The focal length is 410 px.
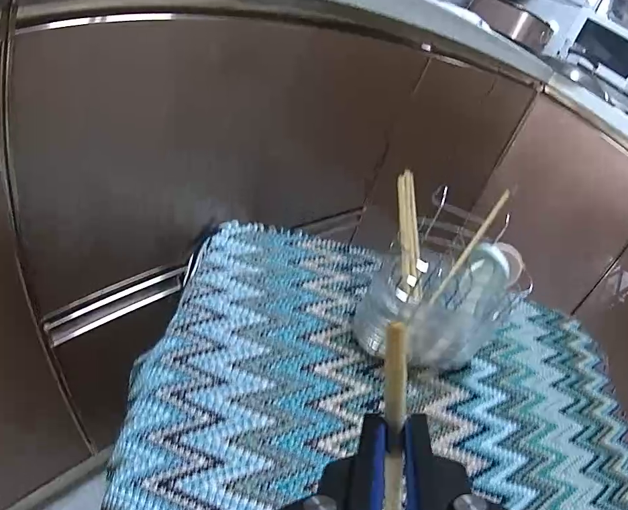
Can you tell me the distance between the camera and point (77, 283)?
40.2 cm

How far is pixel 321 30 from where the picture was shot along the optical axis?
418mm

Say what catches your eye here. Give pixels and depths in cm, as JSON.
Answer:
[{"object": "chopstick", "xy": [395, 396], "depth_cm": 11.4}]

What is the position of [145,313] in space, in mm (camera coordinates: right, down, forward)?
(-217, 65, 490)

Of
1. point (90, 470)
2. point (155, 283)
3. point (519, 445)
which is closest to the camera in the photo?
point (519, 445)

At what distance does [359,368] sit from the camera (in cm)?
39.9

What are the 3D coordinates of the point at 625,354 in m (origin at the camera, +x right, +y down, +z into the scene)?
(0.910, 0.271, 0.934)

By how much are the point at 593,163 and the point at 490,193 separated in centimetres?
33.5

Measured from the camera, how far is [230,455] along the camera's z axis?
29.8cm

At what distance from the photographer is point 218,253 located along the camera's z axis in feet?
1.58

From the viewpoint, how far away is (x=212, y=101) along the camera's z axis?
39.4cm

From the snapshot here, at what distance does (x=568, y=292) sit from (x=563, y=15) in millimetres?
1141

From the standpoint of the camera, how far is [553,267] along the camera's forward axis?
1060 millimetres

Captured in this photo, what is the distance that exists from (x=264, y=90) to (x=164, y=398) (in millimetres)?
325

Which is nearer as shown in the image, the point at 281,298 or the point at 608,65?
the point at 281,298

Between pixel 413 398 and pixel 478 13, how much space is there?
1.44 meters

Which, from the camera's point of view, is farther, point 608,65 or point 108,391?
point 608,65

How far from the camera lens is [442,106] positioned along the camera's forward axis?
69.9cm
